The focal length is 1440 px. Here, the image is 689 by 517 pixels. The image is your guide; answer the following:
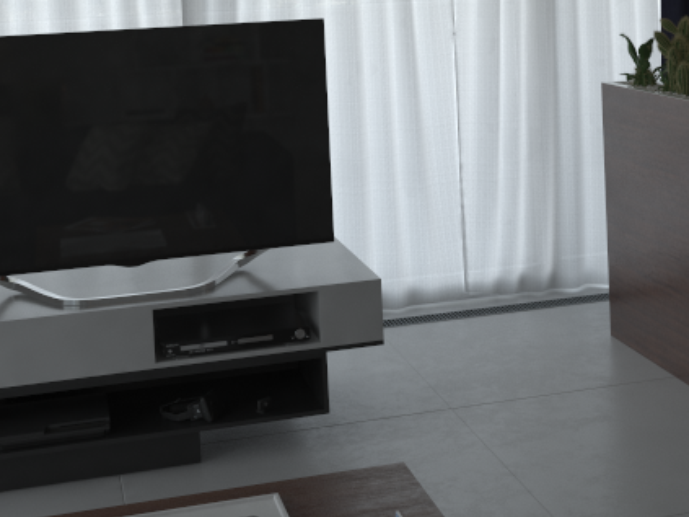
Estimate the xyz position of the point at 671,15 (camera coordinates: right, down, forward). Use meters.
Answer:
(1.40, -1.03, 6.03)

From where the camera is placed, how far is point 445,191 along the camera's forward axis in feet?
19.8

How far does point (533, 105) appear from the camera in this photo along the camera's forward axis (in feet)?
19.9

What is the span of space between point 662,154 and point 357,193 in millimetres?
1490

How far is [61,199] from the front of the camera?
440cm

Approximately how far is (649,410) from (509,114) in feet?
5.83

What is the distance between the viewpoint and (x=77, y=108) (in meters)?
4.36

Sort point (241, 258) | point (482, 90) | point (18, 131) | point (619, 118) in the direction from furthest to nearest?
point (482, 90) → point (619, 118) → point (241, 258) → point (18, 131)

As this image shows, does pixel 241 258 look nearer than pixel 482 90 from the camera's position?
Yes

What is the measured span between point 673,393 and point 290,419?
1.25m

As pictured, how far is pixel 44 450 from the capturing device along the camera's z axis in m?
4.33

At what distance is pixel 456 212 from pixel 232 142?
180 centimetres

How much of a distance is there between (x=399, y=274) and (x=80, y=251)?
1.90 m

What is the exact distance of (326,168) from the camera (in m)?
4.55

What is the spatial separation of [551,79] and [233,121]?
2.00m

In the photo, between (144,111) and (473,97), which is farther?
(473,97)

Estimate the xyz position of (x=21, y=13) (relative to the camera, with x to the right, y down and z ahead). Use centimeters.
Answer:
(-123, -94, 558)

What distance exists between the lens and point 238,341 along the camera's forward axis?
439 cm

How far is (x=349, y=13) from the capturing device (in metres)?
5.76

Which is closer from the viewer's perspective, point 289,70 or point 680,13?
point 289,70

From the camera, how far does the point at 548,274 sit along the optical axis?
6209 millimetres

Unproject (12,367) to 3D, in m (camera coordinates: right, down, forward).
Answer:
(-0.92, 0.29, 4.26)

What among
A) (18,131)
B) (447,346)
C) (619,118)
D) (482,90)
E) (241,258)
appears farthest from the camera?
(482,90)
